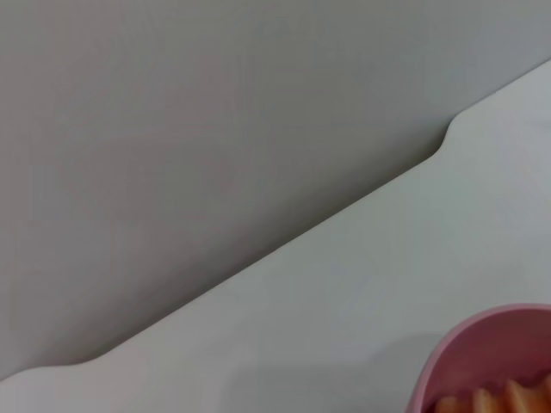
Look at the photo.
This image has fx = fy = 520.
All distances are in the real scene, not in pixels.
How distant is the point at 374,101 from the point at 251,301?
About 0.176 meters.

At what distance from the camera does the point at 310,93 appear?
The point at 310,93 sits about 0.354 meters away.

Estimate the distance from the camera to the point at 374,101.
0.398 meters, roughly.

How far into the scene is the point at 251,301, counting from the camera?
Looks like 0.381 meters.

Depth reading at the point at 148,244?
The depth is 0.358 meters.

Is it the point at 98,387 or the point at 216,262 that's farther from the camera?
Farther: the point at 216,262

Quick one: depth of the point at 543,205?
Maybe 0.398 meters.

